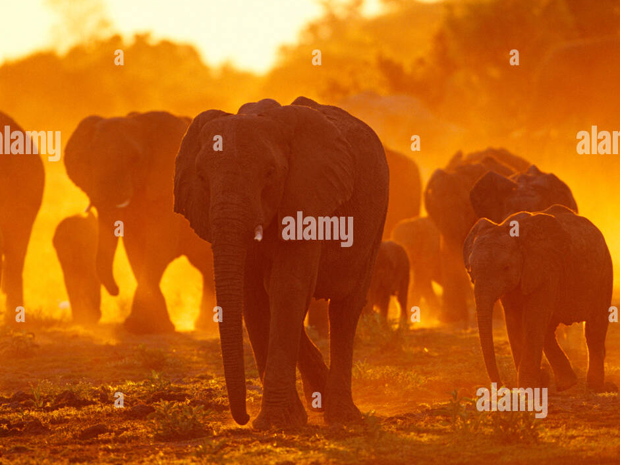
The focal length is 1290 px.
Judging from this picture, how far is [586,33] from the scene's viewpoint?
47.9 meters

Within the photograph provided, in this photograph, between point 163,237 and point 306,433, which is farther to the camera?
point 163,237

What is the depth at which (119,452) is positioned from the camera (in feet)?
33.3

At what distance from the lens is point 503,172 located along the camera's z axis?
66.2ft

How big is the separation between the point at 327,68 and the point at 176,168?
190 ft

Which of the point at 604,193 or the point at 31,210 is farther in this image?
the point at 604,193

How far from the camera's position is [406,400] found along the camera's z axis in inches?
519

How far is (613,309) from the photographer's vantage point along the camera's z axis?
15393 mm

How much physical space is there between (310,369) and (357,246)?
4.29 ft

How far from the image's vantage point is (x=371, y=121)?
44862 millimetres

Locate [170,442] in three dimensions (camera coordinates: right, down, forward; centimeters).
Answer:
(-113, 172, 1051)

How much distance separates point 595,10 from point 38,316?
3235 centimetres

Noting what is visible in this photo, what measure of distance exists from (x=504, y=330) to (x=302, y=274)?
8836mm

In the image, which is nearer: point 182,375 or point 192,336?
point 182,375

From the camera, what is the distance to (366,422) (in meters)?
11.2

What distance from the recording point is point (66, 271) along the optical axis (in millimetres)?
21687

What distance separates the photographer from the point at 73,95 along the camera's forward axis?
61.8 meters

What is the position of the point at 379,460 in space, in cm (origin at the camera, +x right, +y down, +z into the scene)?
(51, 169, 954)

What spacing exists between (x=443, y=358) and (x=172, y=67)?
64338mm

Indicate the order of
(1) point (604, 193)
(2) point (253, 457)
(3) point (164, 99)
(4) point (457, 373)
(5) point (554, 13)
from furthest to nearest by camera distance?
1. (3) point (164, 99)
2. (5) point (554, 13)
3. (1) point (604, 193)
4. (4) point (457, 373)
5. (2) point (253, 457)

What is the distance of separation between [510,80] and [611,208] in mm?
11831

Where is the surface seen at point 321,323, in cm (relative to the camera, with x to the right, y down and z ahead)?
(17, 131, 1869)

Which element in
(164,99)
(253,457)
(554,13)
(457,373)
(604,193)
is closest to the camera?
(253,457)
